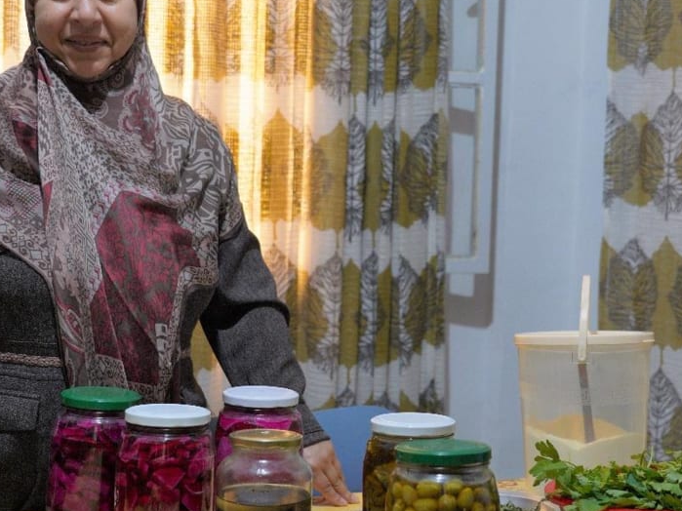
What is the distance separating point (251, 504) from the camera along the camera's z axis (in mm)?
1017

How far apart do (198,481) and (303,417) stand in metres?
0.46

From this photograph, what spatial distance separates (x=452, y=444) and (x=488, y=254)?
2.16 meters

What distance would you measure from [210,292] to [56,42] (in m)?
0.42

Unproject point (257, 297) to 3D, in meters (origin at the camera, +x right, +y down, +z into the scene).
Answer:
(-0.13, 0.06, 1.69)

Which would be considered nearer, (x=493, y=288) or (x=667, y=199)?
(x=667, y=199)

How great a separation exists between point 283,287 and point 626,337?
1424 mm

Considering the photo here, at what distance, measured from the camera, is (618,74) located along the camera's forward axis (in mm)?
2792

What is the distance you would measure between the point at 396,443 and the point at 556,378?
0.32m

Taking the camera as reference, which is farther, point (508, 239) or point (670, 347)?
point (508, 239)

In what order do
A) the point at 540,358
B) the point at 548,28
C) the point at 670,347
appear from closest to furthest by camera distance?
1. the point at 540,358
2. the point at 670,347
3. the point at 548,28

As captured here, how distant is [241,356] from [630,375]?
0.59 m

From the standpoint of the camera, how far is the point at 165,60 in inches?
100.0

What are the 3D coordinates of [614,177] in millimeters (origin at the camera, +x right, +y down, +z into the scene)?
(685, -195, 2804)

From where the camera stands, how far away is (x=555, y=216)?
3204 mm

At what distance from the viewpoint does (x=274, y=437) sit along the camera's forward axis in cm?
103

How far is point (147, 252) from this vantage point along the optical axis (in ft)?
5.14

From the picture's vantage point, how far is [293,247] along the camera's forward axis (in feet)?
8.91

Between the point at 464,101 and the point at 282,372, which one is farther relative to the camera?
the point at 464,101

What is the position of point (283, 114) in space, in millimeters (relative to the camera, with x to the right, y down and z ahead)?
(-137, -336, 2661)

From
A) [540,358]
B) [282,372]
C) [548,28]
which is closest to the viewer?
[540,358]

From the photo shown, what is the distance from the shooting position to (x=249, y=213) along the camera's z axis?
2675mm

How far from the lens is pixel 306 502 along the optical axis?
41.3 inches
